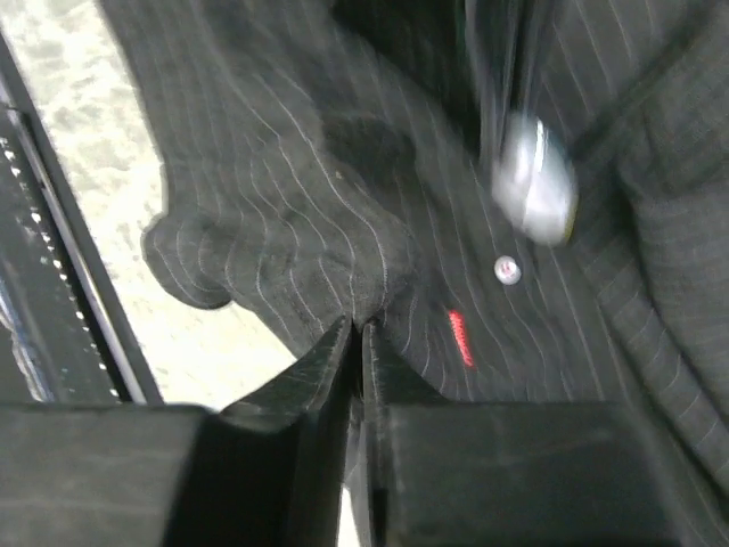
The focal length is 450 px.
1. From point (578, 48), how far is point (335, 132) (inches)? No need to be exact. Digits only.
5
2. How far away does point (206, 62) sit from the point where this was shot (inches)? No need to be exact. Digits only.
10
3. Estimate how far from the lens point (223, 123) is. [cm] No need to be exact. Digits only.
26
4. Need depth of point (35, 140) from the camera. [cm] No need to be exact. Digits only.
33
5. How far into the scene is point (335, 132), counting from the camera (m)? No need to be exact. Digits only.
0.22
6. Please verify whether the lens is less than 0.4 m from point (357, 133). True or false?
true
